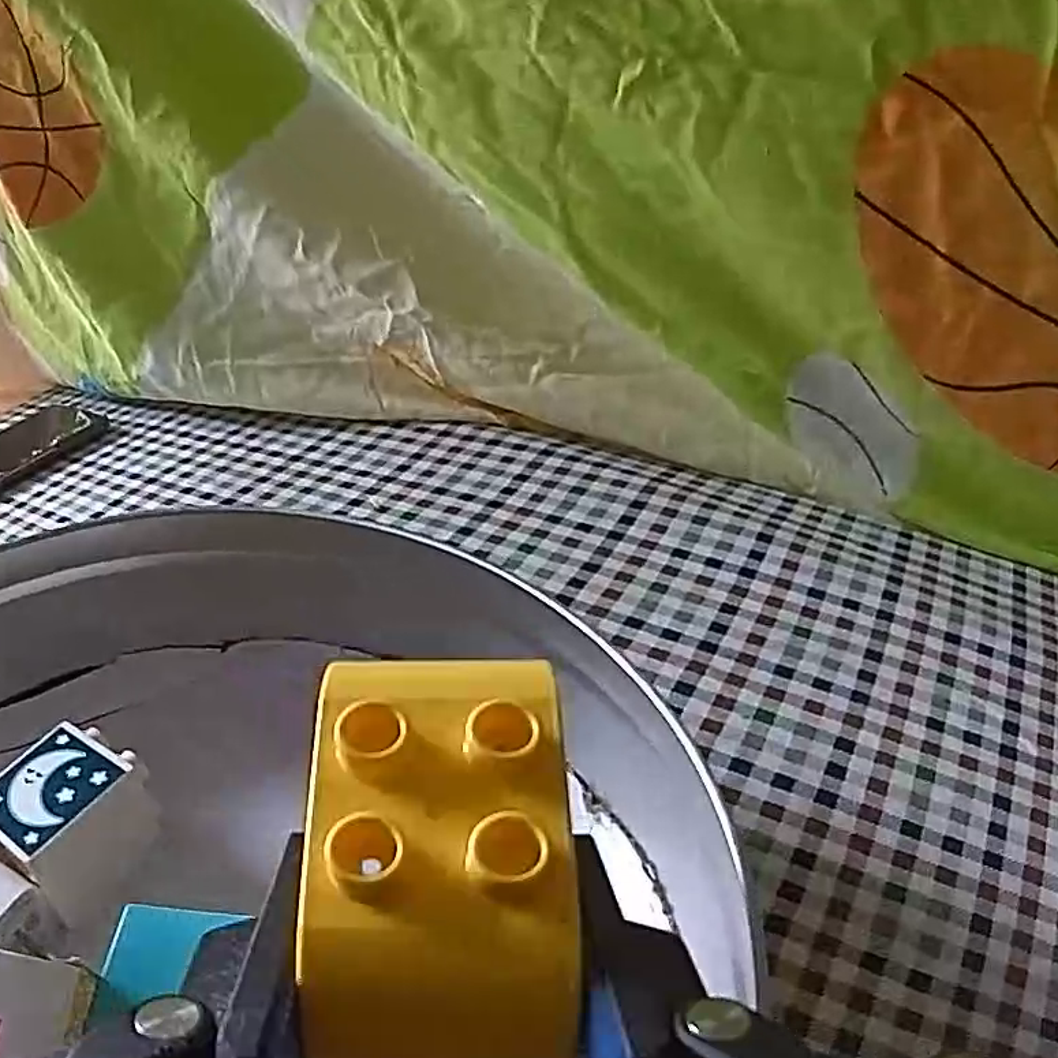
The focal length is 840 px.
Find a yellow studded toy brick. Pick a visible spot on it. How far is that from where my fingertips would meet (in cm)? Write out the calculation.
Where the fingertips would meet: at (441, 873), depth: about 12.9 cm
Yellow studded toy brick: at (436, 919), depth: about 8.9 cm
Forward = object depth - fingertip depth = 8.9 - 12.9 = -4.0 cm
Right of the fingertips: about -0.1 cm
Down from the fingertips: about -0.6 cm
Total distance = sqrt(forward^2 + right^2 + down^2) = sqrt((-4.0)^2 + (-0.1)^2 + (-0.6)^2) = 4.0 cm
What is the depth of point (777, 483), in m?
0.35
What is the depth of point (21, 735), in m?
0.25
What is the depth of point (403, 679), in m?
0.11
